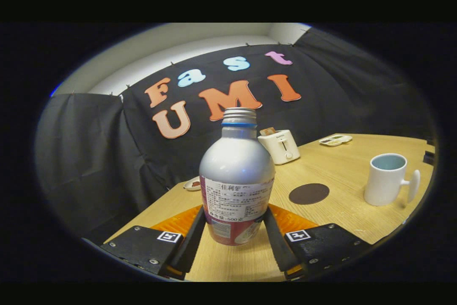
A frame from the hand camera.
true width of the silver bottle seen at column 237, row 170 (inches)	2.3
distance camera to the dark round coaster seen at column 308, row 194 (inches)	10.6
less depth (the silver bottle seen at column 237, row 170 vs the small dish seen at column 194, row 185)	silver bottle
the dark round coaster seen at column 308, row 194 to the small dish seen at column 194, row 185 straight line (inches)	19.8
